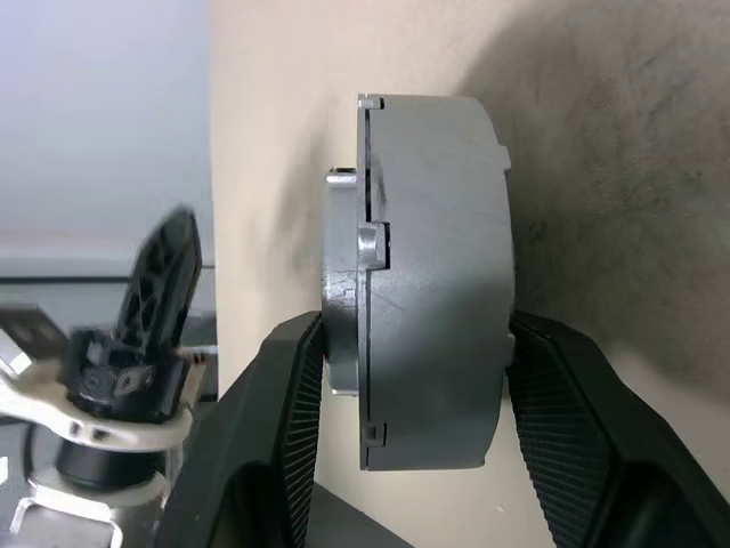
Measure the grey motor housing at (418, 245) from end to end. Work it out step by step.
Real size ≈ 8.0 cm
Opposite edges: (418, 97), (418, 468)
Size in pixels = 468 − 97 = 371 px
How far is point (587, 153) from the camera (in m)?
0.097
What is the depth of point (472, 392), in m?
0.083
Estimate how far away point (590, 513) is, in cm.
6.5
